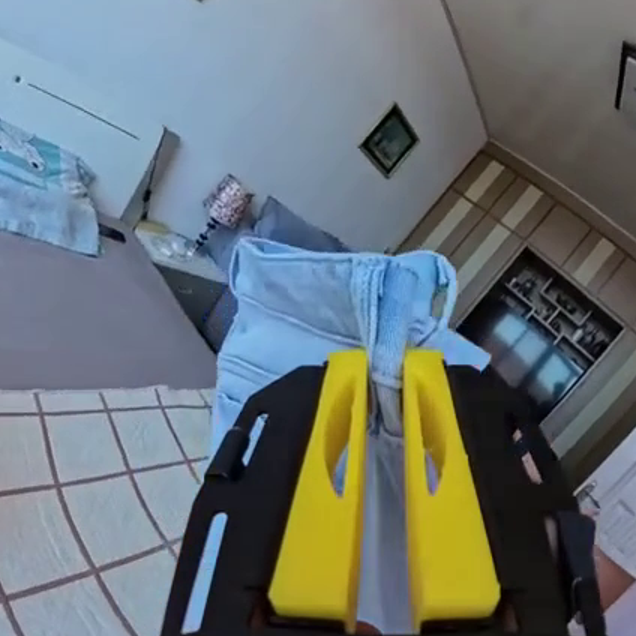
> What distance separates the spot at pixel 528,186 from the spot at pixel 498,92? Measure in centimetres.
Straight line: 141.0 centimetres.
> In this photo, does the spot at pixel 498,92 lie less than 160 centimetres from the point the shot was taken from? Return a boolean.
false
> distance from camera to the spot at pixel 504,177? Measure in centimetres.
I'd estimate 485.2 centimetres.
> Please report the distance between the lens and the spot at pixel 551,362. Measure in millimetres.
4493 millimetres, roughly.
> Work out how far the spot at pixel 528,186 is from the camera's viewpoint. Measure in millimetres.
4710 millimetres.
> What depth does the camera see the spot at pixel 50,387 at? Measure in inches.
Roughly 40.9 inches.
